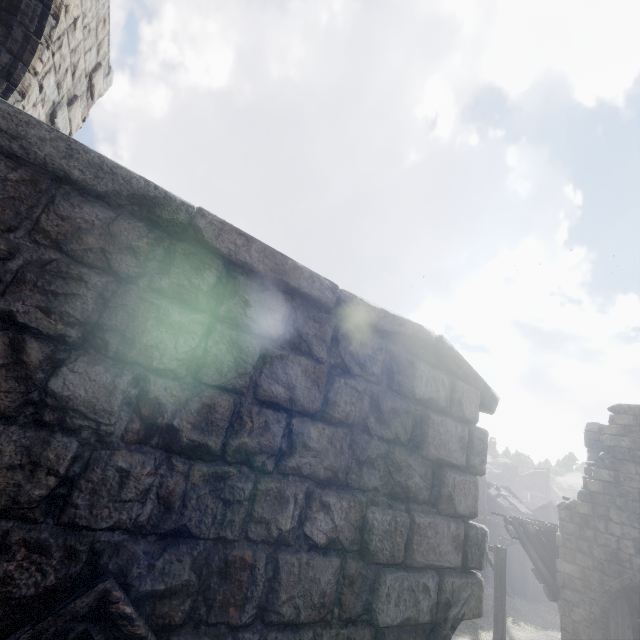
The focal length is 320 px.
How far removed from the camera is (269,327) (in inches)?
90.9

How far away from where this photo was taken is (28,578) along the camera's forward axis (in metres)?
1.44

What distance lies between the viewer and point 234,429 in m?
2.05

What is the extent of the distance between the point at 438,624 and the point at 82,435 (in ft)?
10.0

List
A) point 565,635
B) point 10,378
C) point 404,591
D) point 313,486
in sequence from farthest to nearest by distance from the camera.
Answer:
1. point 565,635
2. point 404,591
3. point 313,486
4. point 10,378

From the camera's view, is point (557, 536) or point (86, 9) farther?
point (557, 536)

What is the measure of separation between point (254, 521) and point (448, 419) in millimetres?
2046

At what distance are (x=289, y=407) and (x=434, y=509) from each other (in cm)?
174

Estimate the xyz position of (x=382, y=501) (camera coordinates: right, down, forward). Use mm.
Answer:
(502, 1459, 2572)

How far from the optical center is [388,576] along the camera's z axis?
2412mm

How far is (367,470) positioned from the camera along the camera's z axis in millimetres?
2547

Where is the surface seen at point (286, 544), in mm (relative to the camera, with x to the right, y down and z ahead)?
(-219, 1469, 2094)

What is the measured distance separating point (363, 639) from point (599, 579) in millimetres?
14005

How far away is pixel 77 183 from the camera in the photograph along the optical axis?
1813 millimetres

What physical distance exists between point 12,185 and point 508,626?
3037 centimetres

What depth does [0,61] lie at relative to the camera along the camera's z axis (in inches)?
152

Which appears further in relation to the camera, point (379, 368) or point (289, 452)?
point (379, 368)

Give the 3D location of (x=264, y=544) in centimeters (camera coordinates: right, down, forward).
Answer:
(-35, 142, 202)

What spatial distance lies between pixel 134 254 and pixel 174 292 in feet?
1.02

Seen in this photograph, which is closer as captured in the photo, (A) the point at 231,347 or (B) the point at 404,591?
(A) the point at 231,347

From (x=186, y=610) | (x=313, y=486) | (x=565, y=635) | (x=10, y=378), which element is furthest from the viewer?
(x=565, y=635)

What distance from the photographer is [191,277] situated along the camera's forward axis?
6.80ft

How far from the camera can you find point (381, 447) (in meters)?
2.67
